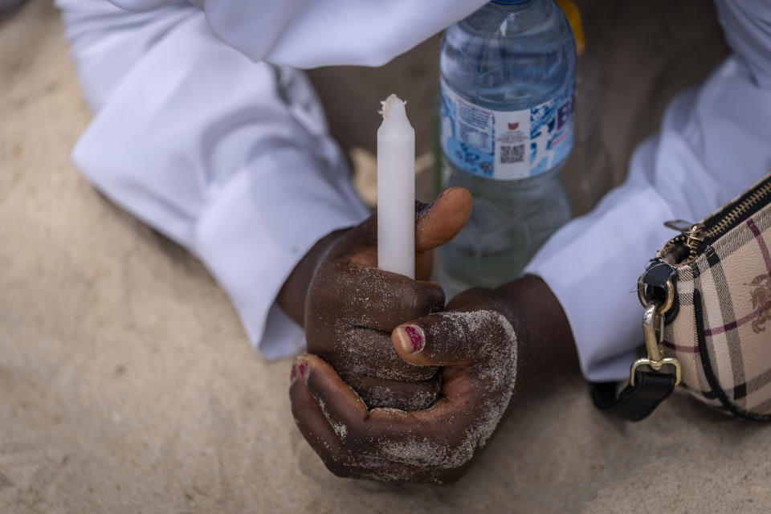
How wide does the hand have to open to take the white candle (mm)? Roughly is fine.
20

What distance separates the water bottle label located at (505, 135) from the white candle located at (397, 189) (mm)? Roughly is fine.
145

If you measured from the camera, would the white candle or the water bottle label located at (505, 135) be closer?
white candle

